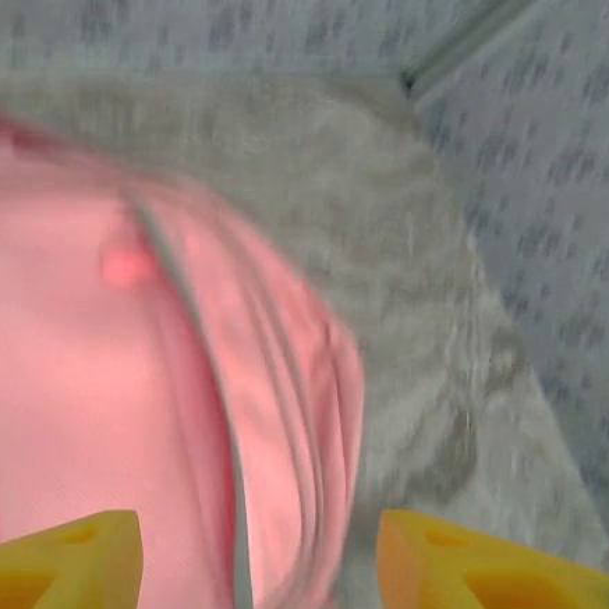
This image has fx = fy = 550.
Tell me how far the end effector's fingertips are from the bag near (50, 335). 7.1 in
